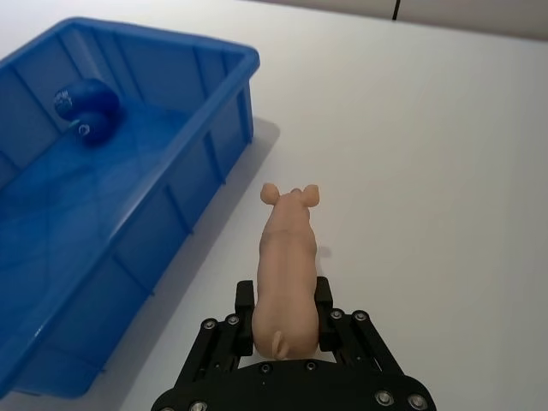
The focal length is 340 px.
**Question:** Is there a pink doll in this image? (Y/N)
**Answer:** Y

**Question:** For this image, determine the depth of point (410, 21). Report lengths in cm. Just the number.
**Answer:** 39.7

**Question:** 30 centimetres — is point (93, 365) closer than that to the camera? (Y/N)
**Answer:** Y

